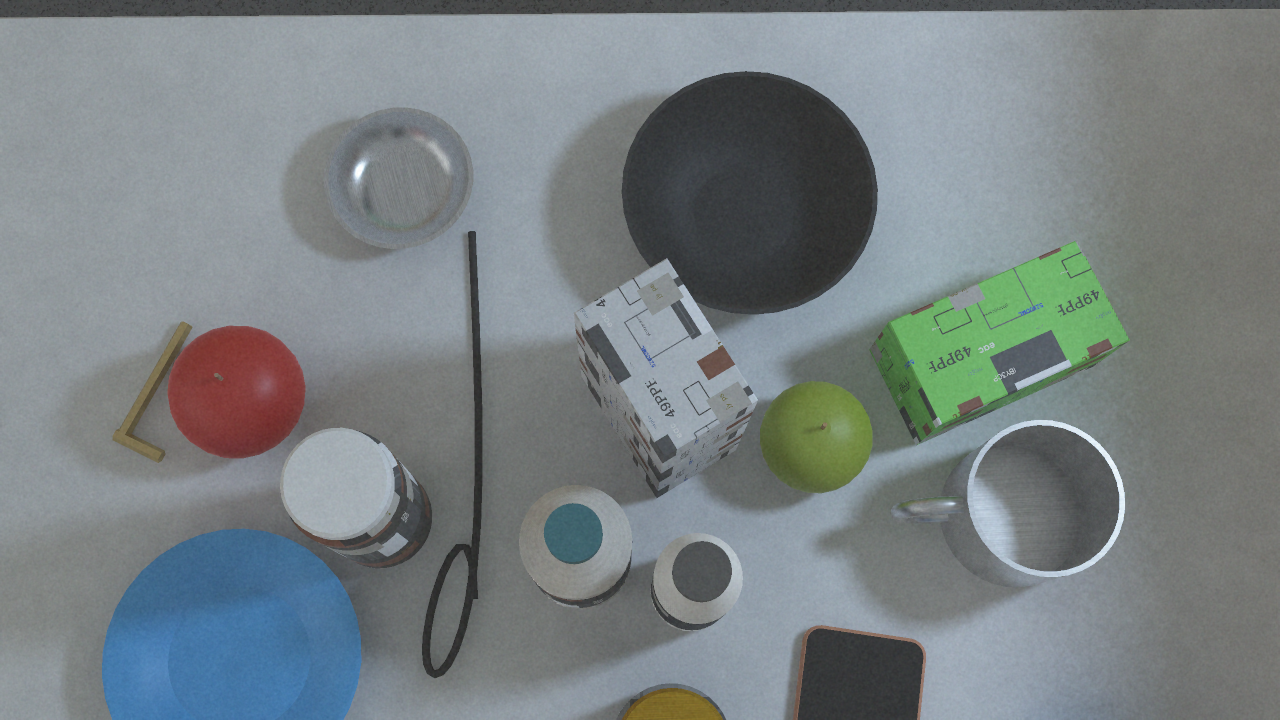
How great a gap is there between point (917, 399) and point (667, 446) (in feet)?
0.613

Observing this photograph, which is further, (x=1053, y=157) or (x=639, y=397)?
(x=1053, y=157)

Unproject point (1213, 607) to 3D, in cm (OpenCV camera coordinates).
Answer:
(34.3, 14.8, 89.0)

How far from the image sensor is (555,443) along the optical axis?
90.8 cm

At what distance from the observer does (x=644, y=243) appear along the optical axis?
89.8 cm

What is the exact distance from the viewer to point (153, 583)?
0.869 m

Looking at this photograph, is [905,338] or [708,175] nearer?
[905,338]

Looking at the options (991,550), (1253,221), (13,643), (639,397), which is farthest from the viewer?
(1253,221)

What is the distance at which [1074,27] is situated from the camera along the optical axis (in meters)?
0.974

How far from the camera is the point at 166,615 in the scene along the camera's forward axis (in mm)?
874

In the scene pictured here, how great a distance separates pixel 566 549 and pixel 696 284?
0.221 meters

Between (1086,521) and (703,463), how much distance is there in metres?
0.232

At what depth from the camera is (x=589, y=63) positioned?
96.5 centimetres

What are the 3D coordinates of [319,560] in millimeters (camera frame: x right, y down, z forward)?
(-187, 117, 870)

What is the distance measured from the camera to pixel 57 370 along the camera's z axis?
0.915 m

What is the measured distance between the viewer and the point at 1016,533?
2.936 feet

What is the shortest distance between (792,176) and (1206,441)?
11.91 inches
